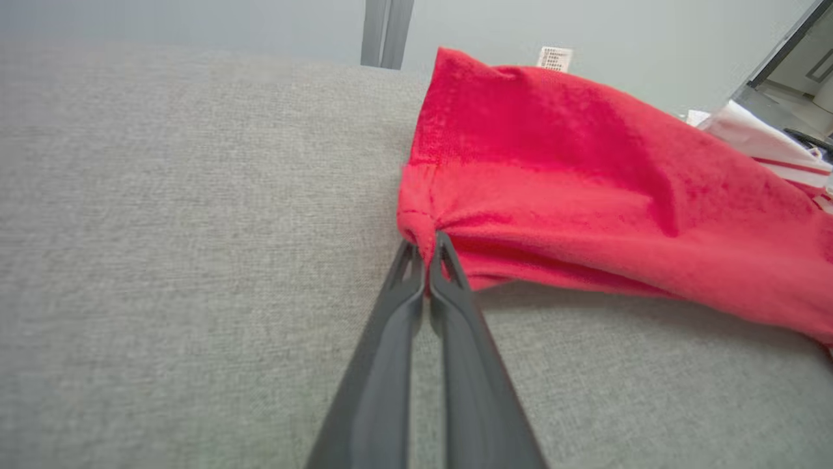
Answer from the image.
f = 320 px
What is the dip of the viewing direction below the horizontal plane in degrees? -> 49
